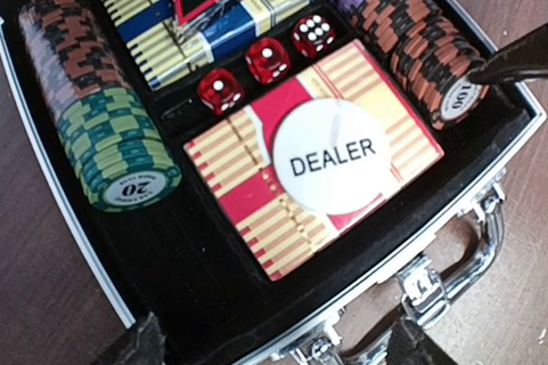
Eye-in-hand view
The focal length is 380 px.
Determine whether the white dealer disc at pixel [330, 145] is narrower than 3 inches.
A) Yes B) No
A)
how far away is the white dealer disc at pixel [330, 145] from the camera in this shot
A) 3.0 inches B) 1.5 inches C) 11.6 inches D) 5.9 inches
D)
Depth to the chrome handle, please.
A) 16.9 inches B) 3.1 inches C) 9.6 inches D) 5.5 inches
D)
